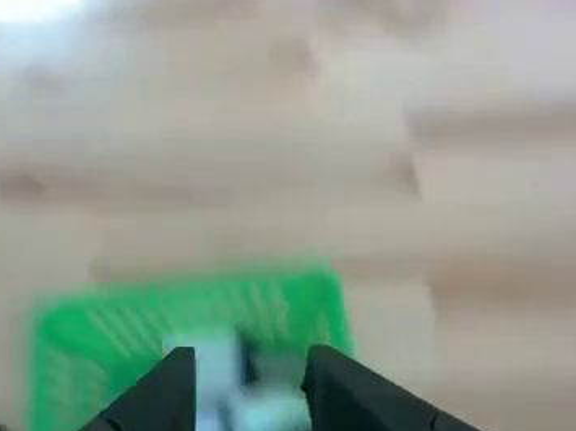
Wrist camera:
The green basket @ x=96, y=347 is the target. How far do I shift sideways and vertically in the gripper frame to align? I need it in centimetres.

You'd move 5.9 cm to the left and 4.6 cm down.

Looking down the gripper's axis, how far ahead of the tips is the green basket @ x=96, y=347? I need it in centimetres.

10.1 cm ahead.

